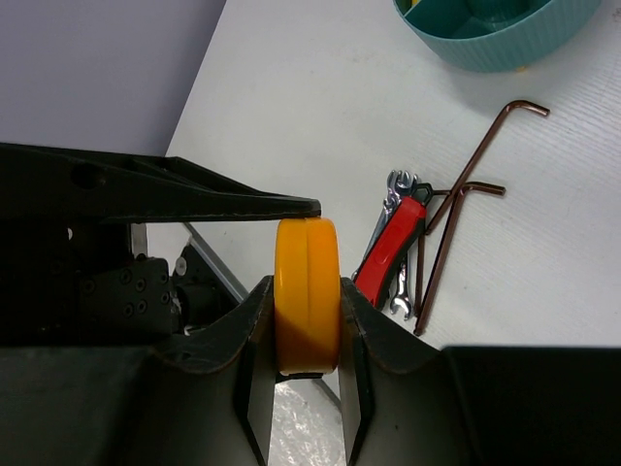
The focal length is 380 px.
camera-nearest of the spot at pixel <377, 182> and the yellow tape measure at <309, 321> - the yellow tape measure at <309, 321>
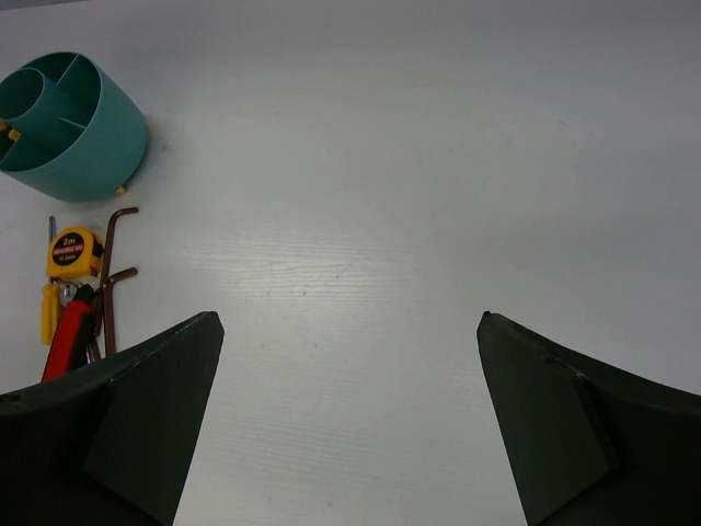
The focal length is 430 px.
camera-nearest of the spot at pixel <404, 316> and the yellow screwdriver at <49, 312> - the spot at pixel <404, 316>
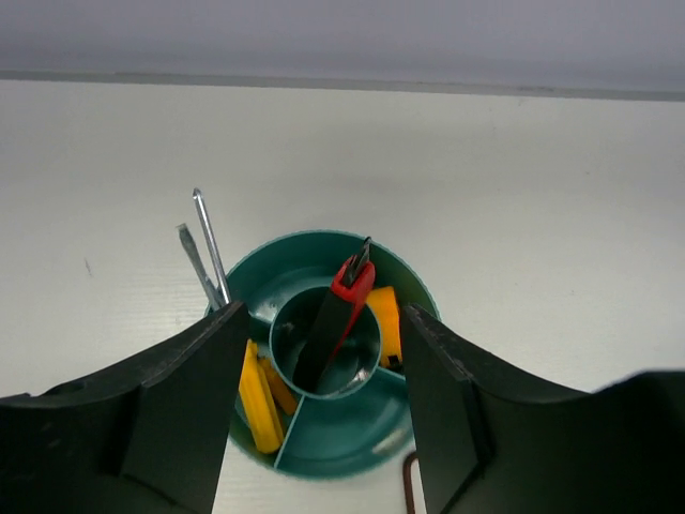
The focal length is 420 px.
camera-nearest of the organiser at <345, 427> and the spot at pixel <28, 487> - the spot at pixel <28, 487>
